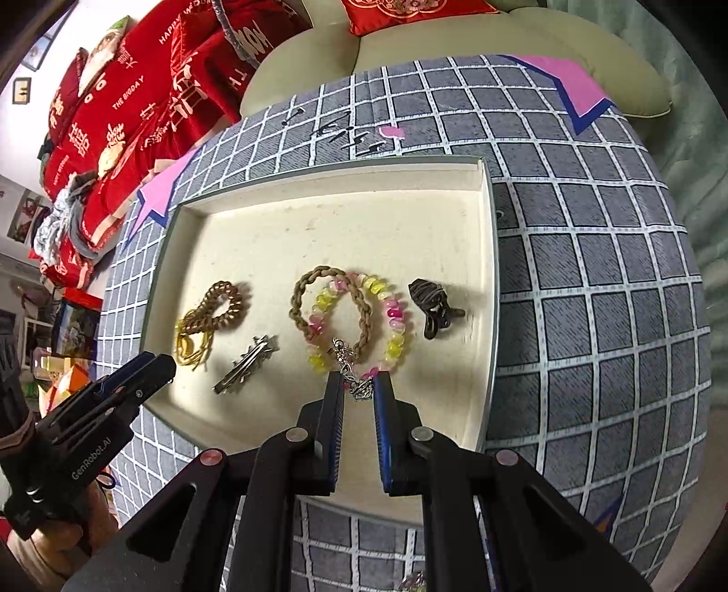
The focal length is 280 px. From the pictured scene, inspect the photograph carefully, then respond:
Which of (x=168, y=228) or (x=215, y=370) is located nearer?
(x=215, y=370)

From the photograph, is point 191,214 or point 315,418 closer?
point 315,418

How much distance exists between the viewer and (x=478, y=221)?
0.16m

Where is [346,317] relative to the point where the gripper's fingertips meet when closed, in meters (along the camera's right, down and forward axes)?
(-0.007, -0.033, 0.050)

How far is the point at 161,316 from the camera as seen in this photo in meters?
0.23

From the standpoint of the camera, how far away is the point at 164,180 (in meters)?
0.35

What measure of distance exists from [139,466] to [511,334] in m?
0.43

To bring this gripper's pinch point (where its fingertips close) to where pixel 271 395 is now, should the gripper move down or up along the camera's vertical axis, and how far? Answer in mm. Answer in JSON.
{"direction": "down", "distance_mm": 23}

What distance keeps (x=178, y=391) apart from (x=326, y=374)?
0.17m

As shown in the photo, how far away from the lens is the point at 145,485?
0.757 ft

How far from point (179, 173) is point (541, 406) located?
19.87 inches

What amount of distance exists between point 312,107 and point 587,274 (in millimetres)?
307

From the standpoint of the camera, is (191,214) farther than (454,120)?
Yes

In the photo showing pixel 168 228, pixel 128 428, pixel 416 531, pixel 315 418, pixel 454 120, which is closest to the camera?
pixel 315 418

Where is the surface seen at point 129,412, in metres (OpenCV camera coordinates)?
(-0.130, 0.058, 0.113)

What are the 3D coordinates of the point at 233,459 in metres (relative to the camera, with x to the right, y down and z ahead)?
(-0.036, 0.043, 0.068)

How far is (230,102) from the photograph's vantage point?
542 mm

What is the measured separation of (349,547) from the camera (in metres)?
0.15

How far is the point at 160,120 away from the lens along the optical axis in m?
0.68

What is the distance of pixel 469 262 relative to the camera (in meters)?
0.16

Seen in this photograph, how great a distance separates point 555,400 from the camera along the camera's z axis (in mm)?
128

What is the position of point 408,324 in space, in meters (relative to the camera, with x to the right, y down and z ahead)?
(0.031, 0.008, 0.166)

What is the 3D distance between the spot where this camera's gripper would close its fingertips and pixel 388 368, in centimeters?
3.8

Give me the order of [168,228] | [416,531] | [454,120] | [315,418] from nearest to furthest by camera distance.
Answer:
[315,418] < [416,531] < [454,120] < [168,228]

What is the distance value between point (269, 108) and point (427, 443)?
1.290 feet

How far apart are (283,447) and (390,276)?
0.13 metres

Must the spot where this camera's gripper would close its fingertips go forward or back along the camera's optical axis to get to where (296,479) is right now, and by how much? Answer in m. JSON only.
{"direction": "back", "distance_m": 0.068}
